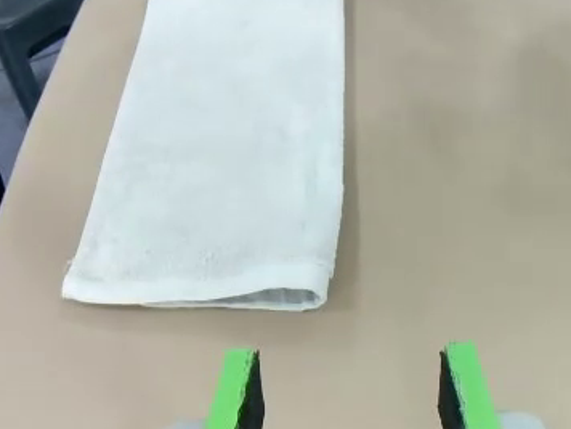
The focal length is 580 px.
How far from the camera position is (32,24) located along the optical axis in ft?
4.383

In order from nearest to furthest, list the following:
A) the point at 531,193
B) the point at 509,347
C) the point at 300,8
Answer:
1. the point at 509,347
2. the point at 531,193
3. the point at 300,8

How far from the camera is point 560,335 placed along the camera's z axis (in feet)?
1.124

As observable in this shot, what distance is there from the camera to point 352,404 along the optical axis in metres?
0.337

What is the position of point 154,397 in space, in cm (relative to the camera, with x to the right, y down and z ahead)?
(-8.4, 11.4, 34.9)

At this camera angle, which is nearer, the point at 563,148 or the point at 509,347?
the point at 509,347

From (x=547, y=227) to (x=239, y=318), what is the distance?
22.3cm

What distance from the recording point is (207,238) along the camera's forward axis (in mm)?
402

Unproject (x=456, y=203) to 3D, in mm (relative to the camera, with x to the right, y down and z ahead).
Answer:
(120, -8, 399)

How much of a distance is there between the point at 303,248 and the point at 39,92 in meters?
1.347

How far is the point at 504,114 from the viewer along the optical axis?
1.426ft

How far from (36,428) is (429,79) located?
1.295 ft

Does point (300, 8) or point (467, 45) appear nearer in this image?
point (467, 45)

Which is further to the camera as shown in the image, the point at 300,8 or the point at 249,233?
the point at 300,8

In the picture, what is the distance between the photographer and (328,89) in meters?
0.459

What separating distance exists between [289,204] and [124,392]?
0.557 ft

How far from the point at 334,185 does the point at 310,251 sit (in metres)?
0.053

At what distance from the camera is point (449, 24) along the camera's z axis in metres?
0.491

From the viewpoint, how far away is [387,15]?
50.1 centimetres

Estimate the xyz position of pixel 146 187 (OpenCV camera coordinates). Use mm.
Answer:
(-104, -20, 428)

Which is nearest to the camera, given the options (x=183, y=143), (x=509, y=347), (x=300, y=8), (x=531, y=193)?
(x=509, y=347)

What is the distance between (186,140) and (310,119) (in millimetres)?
97

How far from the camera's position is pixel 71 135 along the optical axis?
18.24 inches
